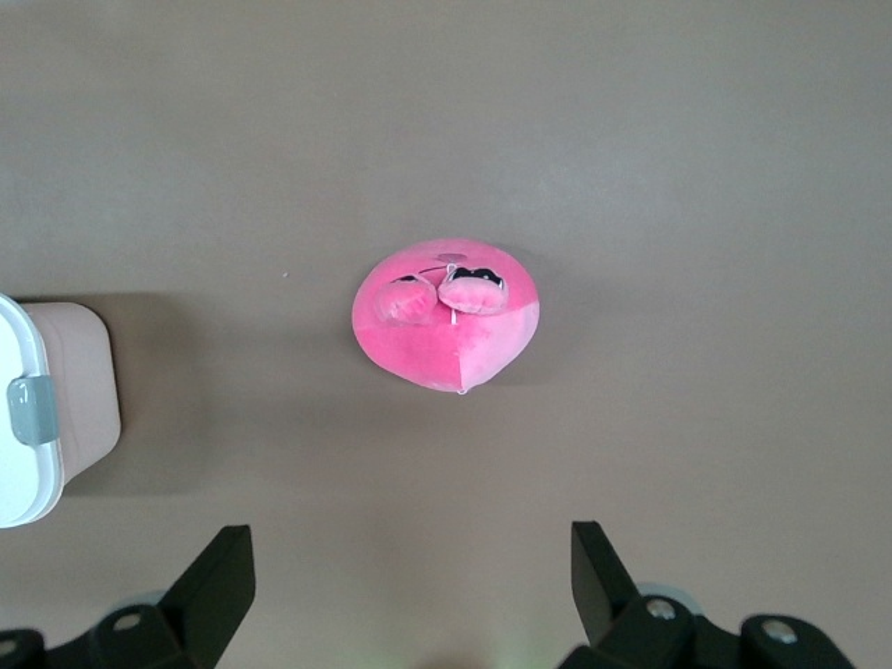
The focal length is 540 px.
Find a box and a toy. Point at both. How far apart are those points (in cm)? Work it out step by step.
Box: at (35, 413), depth ≈ 51.0 cm
Toy: at (446, 314), depth ≈ 46.5 cm
Gap in the image plane ≈ 40.4 cm
Depth gap = 51.0 − 46.5 = 4.5 cm
Straight-line distance = √(gap in the image plane² + depth gap²) = √(40.4² + 4.5²) = 40.6 cm
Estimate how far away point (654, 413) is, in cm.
63.2
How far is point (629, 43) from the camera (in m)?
0.568
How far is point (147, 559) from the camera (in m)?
0.708
